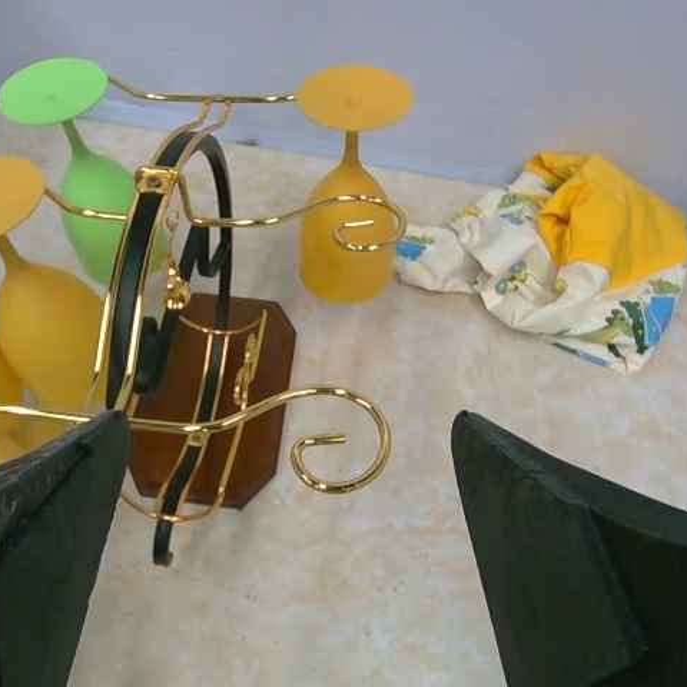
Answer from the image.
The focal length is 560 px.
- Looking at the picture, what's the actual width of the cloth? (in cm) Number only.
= 22.5
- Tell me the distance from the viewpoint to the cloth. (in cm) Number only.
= 52.8
